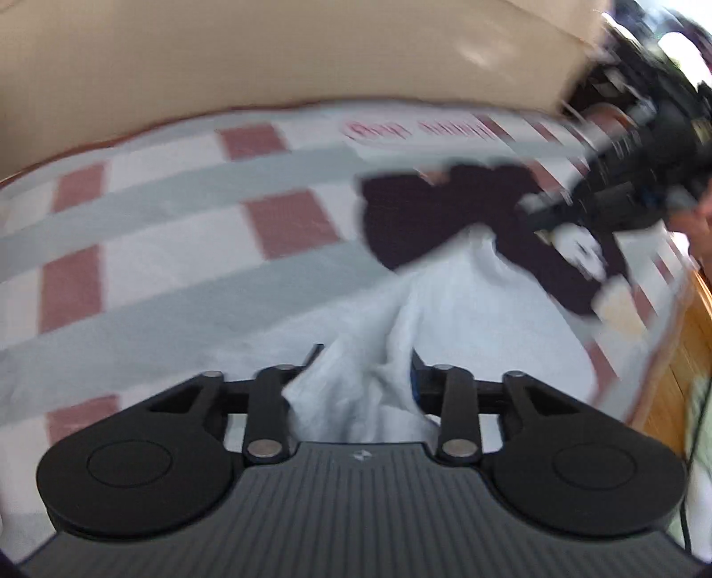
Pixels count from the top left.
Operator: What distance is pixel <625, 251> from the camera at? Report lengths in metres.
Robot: Around 0.414 m.
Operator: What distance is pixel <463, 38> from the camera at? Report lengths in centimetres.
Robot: Around 39.6 cm.
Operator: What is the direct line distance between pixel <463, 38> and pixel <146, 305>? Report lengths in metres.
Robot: Around 0.552 m.
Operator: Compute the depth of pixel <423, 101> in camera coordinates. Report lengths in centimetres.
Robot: Around 48.4 cm.
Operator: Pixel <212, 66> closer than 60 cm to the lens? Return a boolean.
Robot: True
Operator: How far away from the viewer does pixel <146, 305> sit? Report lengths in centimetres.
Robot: Around 19.5 cm.
